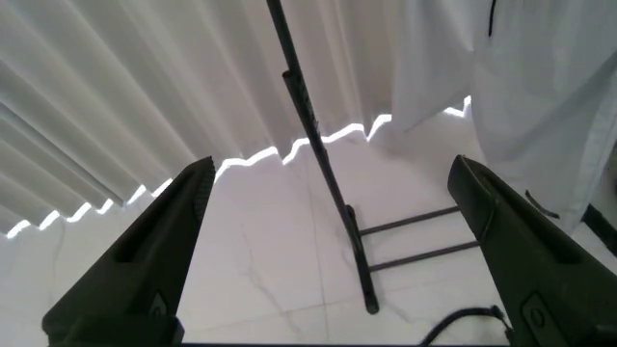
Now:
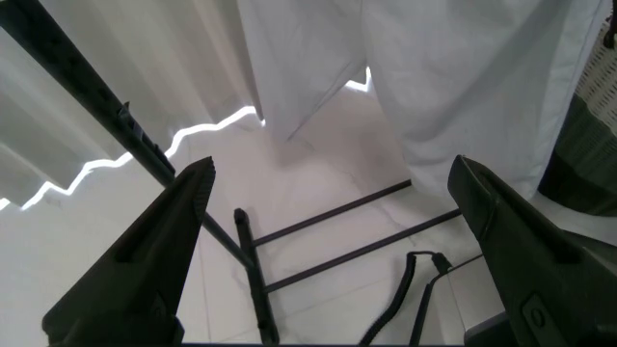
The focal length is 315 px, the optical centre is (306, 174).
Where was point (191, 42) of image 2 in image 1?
[322, 72]
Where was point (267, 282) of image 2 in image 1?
[370, 264]
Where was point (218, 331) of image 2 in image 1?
[330, 295]
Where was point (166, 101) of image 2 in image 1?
[293, 115]
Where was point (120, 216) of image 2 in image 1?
[251, 201]
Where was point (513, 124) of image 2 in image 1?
[595, 153]
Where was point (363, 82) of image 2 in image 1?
[461, 109]
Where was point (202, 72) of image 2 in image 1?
[326, 95]
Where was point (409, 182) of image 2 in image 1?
hidden
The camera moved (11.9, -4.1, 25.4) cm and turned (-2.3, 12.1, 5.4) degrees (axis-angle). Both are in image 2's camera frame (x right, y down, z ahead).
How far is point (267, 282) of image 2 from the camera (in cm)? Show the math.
Match in image 1: (370, 264)
Lens distortion: small
With the camera's turn undone = (370, 264) rotated by (2.3, -12.1, -5.4) degrees = (310, 245)
Shift in x = 310 − 267 = 43 px
Pixels from centre = 310 − 306 = 4 px
Depth = (focal length × move right − pixels from centre × move ahead) / shift = (315 × 11.9 − 4 × 25.4) / 43 = (3748.5 − 101.6) / 43 = 3646.9 / 43 = 84.8 cm
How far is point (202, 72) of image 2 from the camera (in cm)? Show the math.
Match in image 1: (326, 95)
Lens distortion: small
With the camera's turn undone = (326, 95) rotated by (2.3, -12.1, -5.4) degrees = (251, 82)
Shift in x = 251 − 202 = 49 px
Pixels from centre = 251 − 306 = -55 px
Depth = (focal length × move right − pixels from centre × move ahead) / shift = (315 × 11.9 − (-55) × 25.4) / 49 = (3748.5 − (-1397)) / 49 = 5145.5 / 49 = 105.0 cm
